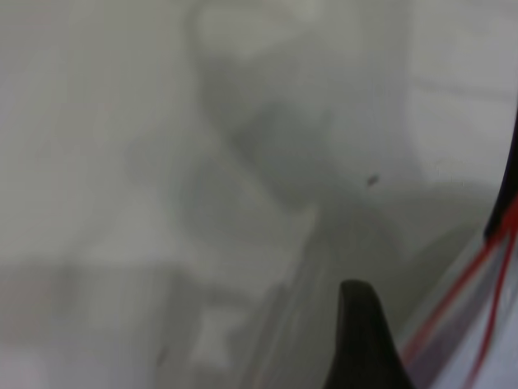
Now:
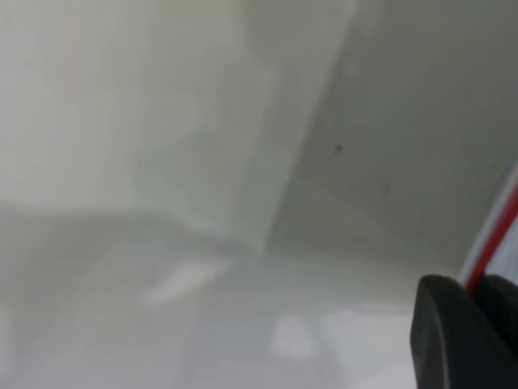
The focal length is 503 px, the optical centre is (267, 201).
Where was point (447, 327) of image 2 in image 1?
on the gripper
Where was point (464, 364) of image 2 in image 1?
on the gripper
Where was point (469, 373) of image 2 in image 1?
on the gripper
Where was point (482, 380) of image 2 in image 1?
on the gripper
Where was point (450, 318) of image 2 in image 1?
on the gripper
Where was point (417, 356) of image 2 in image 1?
on the gripper
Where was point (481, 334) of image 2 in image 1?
on the gripper
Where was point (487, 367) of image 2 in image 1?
on the gripper
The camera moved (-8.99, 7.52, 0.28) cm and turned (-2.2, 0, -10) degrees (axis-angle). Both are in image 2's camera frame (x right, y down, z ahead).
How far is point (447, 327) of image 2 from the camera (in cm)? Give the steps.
Same point in image 1: it moves with the camera, so can't triangulate
Estimated depth ≈ 10.1 cm
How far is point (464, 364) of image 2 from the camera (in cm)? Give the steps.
Same point in image 1: it moves with the camera, so can't triangulate
Estimated depth ≈ 8.9 cm
